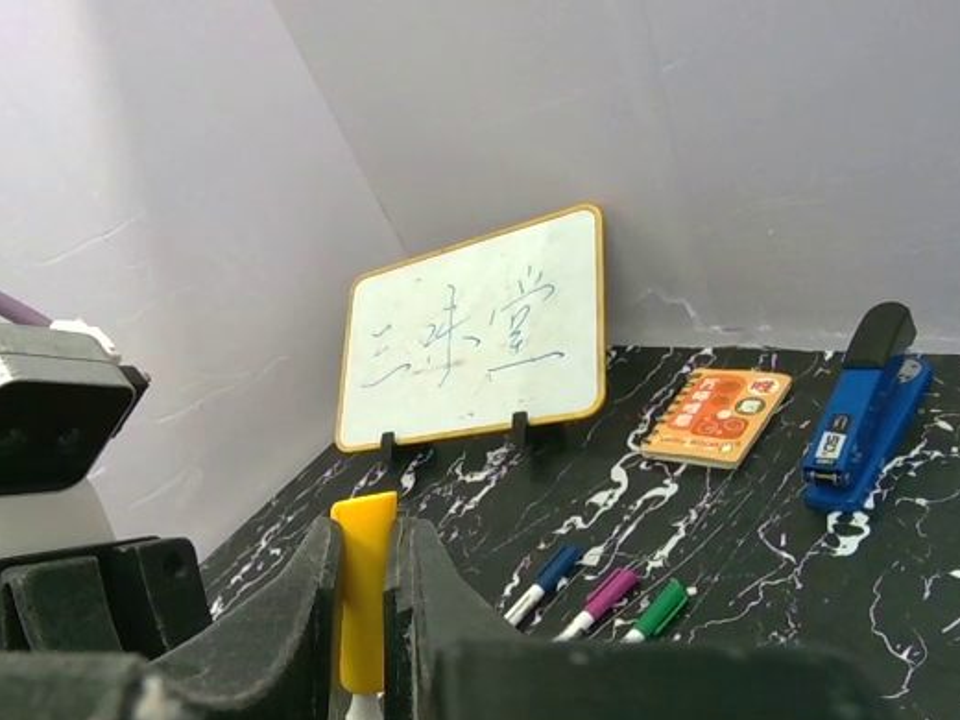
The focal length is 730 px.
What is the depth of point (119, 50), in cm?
69.8
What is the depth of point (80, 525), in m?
0.21
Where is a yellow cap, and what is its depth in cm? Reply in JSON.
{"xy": [364, 517], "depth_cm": 14.8}
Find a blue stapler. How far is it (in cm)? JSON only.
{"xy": [881, 386], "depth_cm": 45.5}
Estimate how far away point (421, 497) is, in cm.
67.7
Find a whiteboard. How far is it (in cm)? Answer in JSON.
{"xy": [475, 333], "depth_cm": 70.6}
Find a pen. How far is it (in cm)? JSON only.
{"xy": [619, 582], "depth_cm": 46.9}
